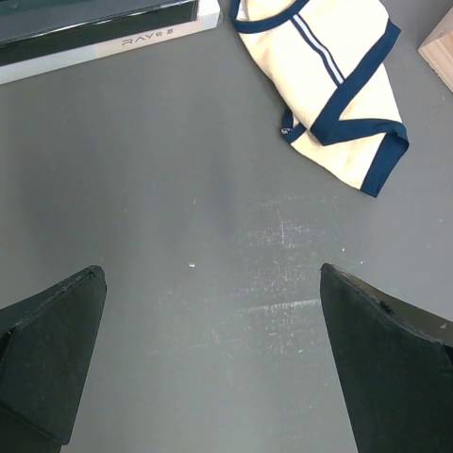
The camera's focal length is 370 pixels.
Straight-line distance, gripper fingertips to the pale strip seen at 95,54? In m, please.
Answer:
0.196
